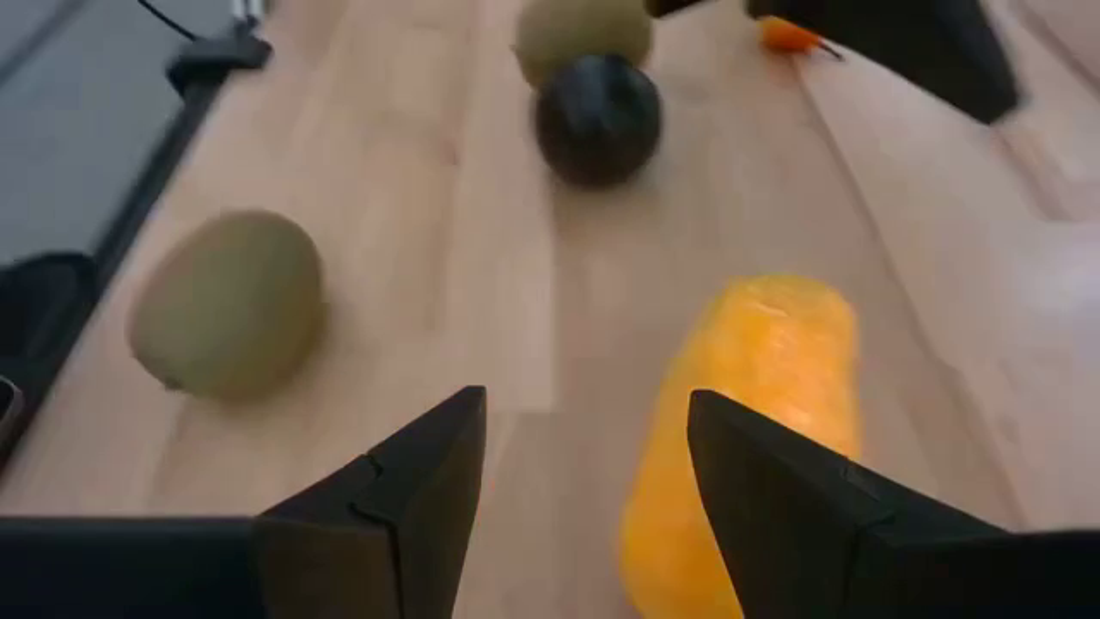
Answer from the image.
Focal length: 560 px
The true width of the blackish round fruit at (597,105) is 54mm.
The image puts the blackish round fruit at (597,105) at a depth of 229mm.
